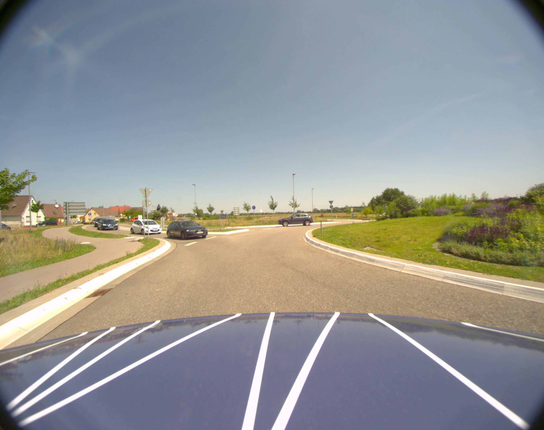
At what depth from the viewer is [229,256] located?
26.8 ft

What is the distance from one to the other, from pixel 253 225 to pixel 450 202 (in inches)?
967

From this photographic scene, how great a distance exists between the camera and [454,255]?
521 cm

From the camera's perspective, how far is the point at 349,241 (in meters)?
9.40

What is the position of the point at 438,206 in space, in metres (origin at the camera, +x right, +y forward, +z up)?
(11.87, 13.73, 0.80)

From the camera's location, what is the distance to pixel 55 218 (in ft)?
174

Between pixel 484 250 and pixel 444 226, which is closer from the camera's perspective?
pixel 484 250

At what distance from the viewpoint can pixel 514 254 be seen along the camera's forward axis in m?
4.44

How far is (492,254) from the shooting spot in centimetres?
490

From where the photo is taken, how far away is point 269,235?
49.7 ft

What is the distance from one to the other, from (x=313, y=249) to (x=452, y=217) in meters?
9.68

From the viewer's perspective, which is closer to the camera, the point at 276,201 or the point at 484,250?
the point at 484,250

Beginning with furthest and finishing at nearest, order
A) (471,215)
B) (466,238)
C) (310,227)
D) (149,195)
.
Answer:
(310,227) > (149,195) > (471,215) > (466,238)

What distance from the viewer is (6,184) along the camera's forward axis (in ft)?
43.3

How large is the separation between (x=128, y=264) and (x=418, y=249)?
10.2 metres

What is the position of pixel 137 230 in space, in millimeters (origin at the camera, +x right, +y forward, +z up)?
(-14485, 20401, -1470)

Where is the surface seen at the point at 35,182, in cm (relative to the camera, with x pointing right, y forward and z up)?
(-1740, 1397, 252)

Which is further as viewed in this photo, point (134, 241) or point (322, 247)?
point (134, 241)

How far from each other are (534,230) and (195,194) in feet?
132

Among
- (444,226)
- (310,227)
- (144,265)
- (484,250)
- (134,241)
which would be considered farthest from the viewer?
(310,227)

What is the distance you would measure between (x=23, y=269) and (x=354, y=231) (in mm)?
15315

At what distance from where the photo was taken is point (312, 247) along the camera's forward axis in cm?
898

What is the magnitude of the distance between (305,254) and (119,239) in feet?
58.8
